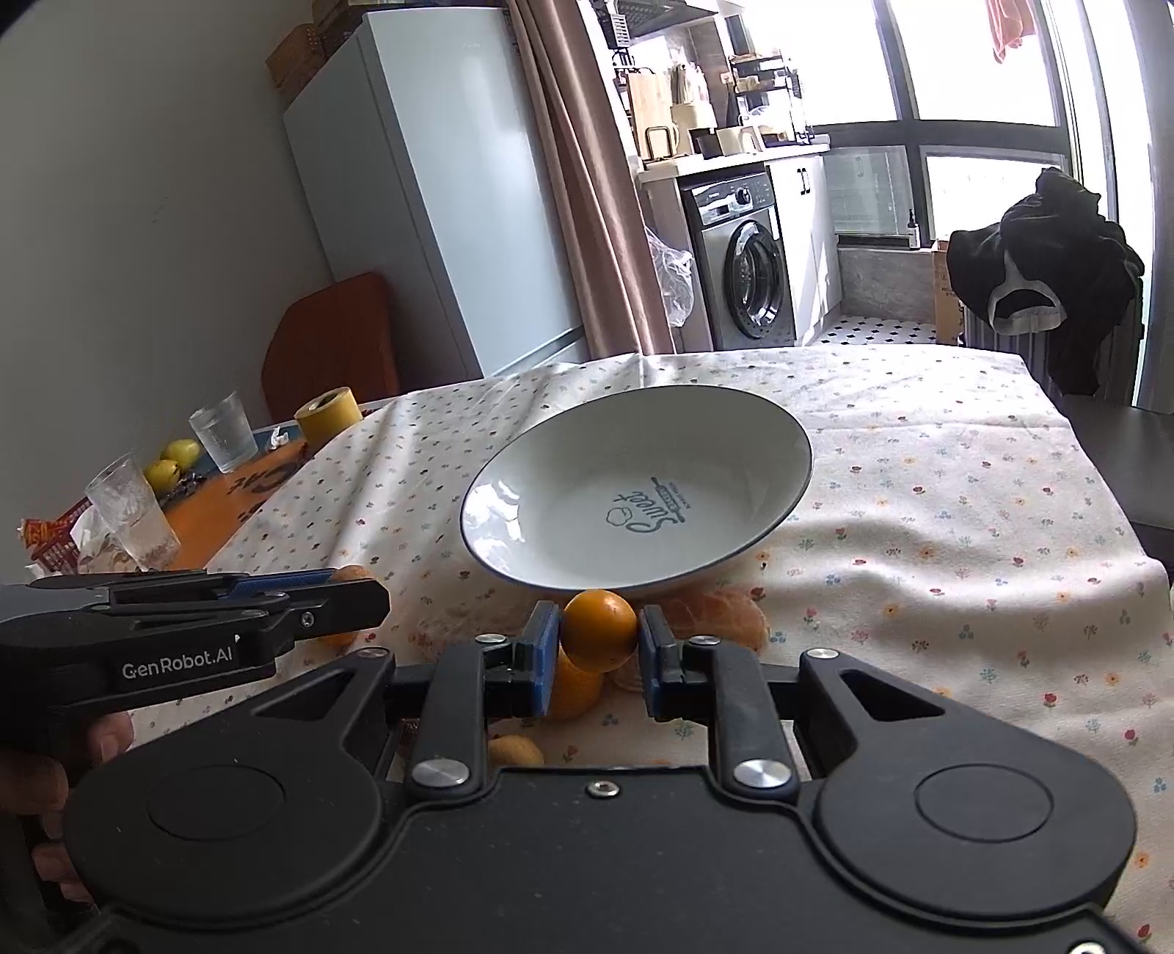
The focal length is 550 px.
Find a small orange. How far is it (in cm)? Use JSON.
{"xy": [596, 634], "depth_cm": 13.2}
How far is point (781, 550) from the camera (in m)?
0.28
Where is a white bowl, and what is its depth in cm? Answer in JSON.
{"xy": [633, 492], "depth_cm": 35.1}
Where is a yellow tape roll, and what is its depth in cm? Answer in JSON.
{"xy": [328, 415], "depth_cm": 59.0}
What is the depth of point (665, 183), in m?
1.46
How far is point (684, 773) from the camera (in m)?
0.06
